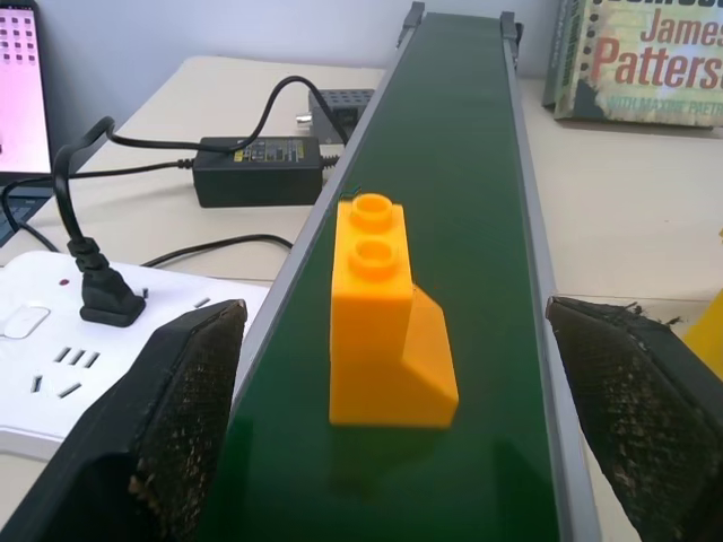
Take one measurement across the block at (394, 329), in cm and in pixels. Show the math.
True size ≈ 5.6 cm
Opposite edges: (393, 426), (396, 205)
Size in the image = sqrt((396 - 393)^2 + (426 - 205)^2) = 221 px
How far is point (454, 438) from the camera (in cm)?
11.2
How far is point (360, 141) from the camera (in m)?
0.244
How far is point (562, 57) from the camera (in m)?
0.448
